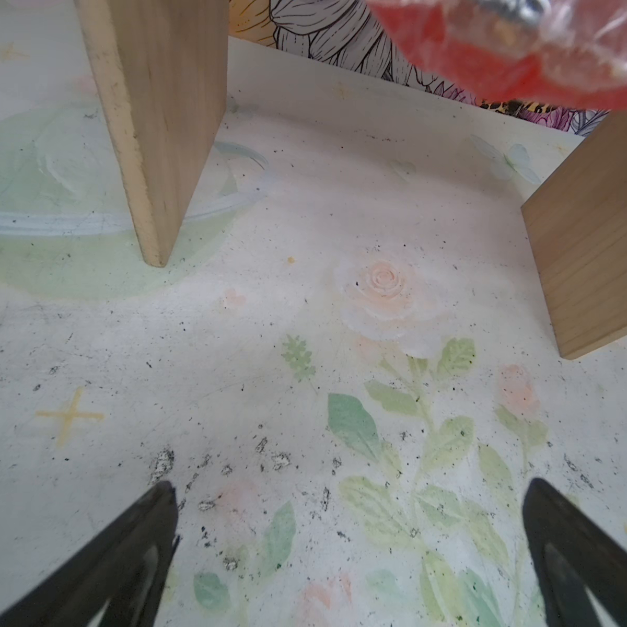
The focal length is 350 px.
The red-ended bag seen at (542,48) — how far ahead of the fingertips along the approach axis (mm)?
25 mm.
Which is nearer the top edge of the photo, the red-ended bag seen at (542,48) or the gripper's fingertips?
The red-ended bag seen at (542,48).
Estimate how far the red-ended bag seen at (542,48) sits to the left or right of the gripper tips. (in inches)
1.6 in right.
